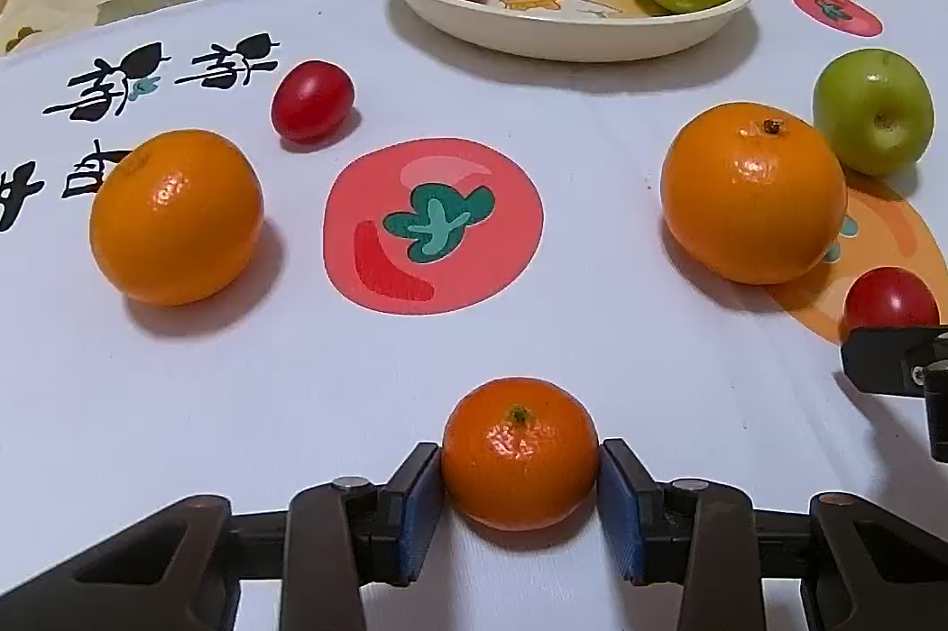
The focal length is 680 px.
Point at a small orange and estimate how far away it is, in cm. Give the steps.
Pixel: (520, 446)
Opposite edges: (442, 454), (597, 454)
Span in pixels = 597 - 442 = 155 px
Real span ≈ 3.3 cm
Depth = focal length × real span / span in pixels = 680 × 3.3 / 155 = 14.5 cm
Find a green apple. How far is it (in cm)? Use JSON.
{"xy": [870, 96], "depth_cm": 22.3}
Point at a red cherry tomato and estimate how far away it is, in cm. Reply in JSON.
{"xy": [314, 96], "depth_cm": 23.9}
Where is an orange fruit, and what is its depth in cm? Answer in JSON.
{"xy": [179, 211], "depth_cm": 17.3}
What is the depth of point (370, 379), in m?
0.184
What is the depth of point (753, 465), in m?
0.170
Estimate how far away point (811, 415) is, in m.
0.181
